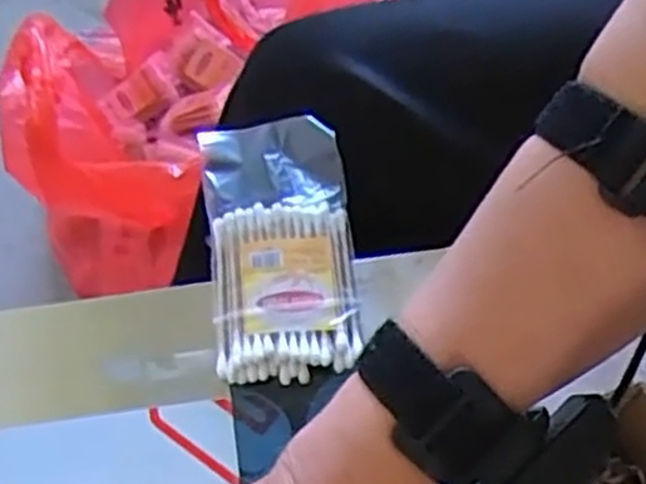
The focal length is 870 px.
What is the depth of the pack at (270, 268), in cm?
39.1
